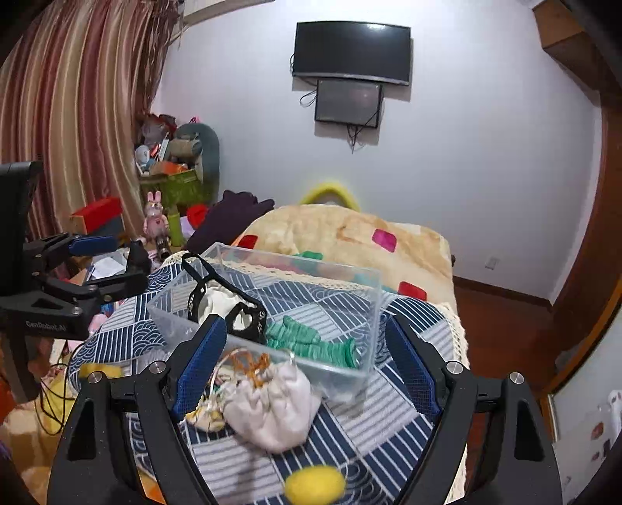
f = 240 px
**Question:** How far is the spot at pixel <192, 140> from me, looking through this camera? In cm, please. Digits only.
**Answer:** 149.3

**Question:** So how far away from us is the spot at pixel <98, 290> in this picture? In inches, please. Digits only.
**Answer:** 4.5

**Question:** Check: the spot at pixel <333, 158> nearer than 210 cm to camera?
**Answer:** yes

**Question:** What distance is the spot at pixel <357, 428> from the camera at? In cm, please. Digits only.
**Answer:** 18.9

